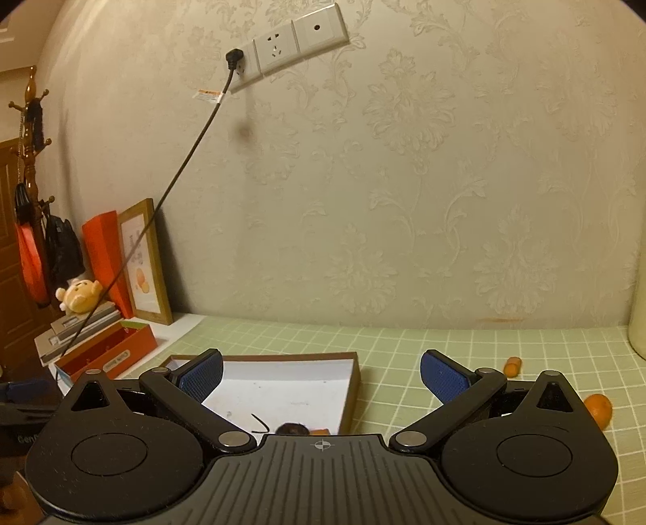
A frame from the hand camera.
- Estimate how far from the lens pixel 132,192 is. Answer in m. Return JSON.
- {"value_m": 0.771}
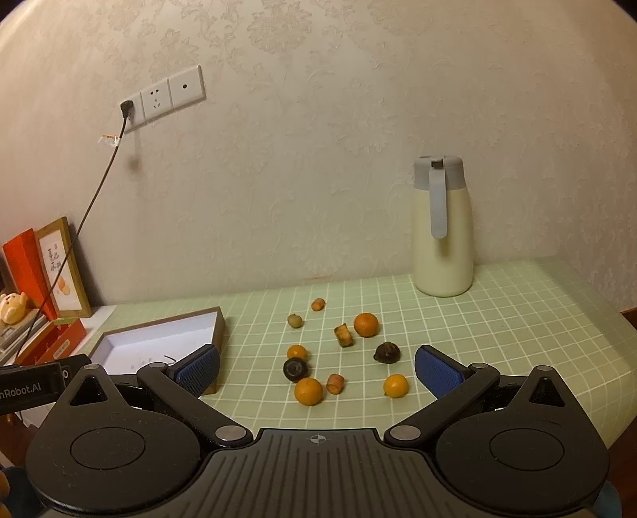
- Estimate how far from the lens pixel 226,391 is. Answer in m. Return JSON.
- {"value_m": 0.441}
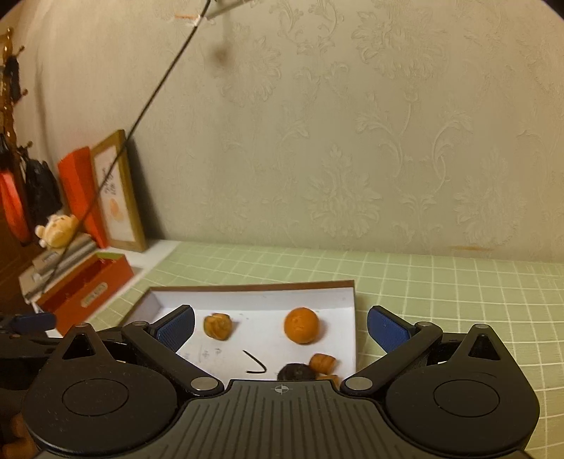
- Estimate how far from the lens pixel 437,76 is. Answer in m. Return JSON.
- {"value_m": 0.269}
